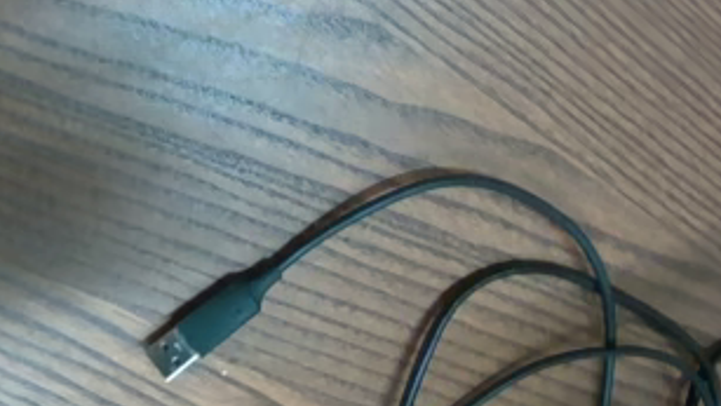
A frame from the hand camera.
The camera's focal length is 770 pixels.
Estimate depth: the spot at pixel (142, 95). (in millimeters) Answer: 218 millimeters
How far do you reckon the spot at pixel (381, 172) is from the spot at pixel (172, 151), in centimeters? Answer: 7.1 centimeters
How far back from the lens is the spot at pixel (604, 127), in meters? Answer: 0.290 meters
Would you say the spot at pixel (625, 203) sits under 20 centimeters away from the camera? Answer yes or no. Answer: No
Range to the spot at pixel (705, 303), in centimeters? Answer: 33.4 centimeters
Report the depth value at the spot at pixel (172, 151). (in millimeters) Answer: 226 millimeters
